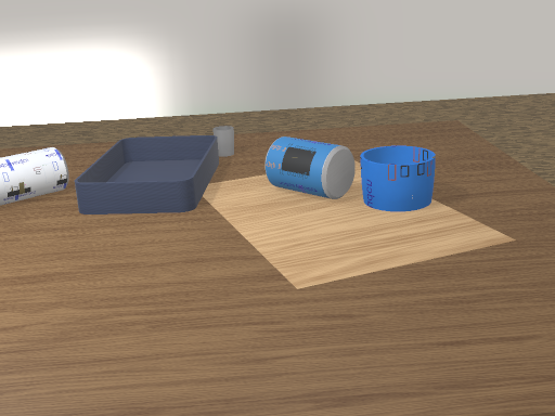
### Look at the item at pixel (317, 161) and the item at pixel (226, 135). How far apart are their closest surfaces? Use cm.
19.1 cm

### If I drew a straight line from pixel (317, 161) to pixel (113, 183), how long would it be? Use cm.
27.4 cm

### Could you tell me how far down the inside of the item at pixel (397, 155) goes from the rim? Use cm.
5.7 cm

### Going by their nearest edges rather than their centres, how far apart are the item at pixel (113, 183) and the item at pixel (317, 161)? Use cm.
9.1 cm

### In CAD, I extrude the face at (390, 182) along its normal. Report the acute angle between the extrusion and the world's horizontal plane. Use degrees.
2°

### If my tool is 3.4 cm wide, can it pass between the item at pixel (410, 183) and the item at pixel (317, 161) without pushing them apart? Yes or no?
no

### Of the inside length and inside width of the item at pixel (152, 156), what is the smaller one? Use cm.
15.7 cm

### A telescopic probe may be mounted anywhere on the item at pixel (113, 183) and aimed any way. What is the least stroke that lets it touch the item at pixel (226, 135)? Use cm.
2.6 cm

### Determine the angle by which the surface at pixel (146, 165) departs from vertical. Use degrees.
88°

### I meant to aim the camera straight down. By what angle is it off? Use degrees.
71°

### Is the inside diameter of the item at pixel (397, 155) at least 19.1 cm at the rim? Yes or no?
no

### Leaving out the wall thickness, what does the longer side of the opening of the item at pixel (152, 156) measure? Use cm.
25.0 cm

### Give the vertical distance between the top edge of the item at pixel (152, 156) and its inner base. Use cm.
4.1 cm

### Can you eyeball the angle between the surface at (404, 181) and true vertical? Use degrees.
2°

